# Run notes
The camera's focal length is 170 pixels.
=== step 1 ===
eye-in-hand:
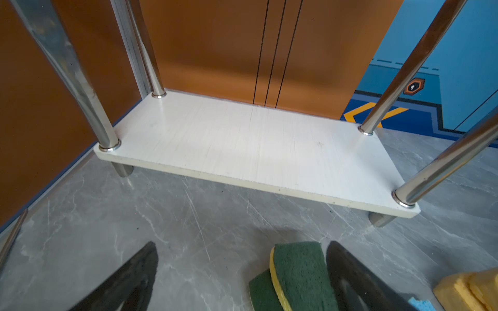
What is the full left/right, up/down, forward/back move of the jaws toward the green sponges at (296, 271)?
right by 6.4 centimeters, down by 11.7 centimeters, forward by 6.0 centimeters
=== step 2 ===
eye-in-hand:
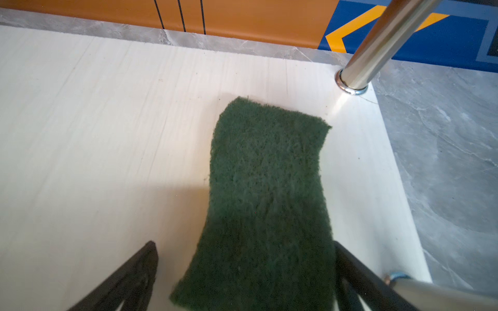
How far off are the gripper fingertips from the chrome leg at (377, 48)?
16.4 centimeters
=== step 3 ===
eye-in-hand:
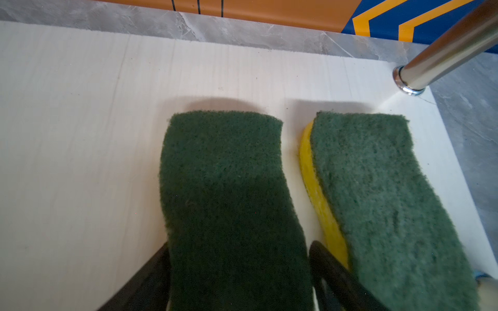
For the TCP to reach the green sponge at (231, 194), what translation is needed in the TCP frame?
left by 0.5 centimeters, up by 3.1 centimeters, forward by 0.8 centimeters
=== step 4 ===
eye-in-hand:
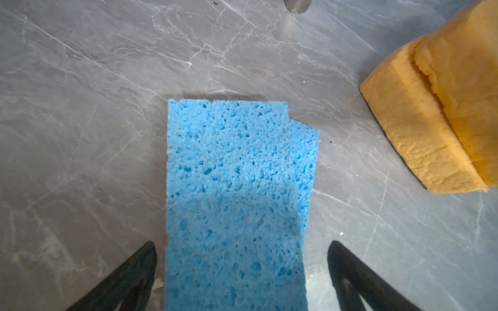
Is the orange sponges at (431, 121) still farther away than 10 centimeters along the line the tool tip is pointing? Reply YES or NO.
NO
